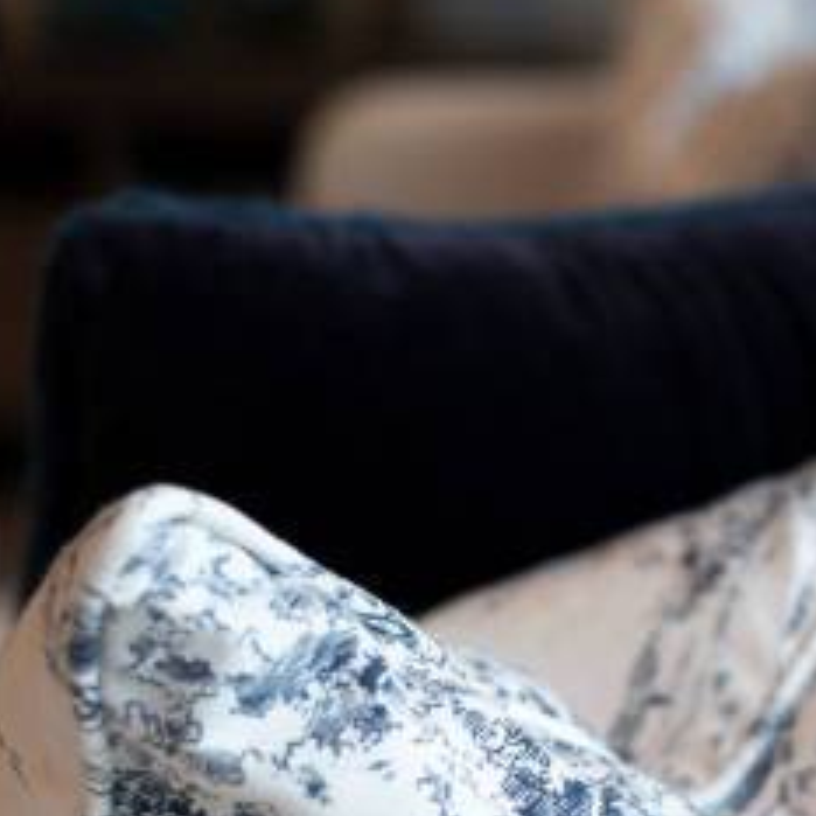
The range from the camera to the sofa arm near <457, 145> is 319cm.
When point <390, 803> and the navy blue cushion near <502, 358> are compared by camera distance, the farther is the navy blue cushion near <502, 358>.
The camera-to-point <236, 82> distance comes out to 408cm.
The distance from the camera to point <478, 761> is 141cm.
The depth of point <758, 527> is 170cm.
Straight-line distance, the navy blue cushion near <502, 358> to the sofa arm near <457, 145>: 143cm.
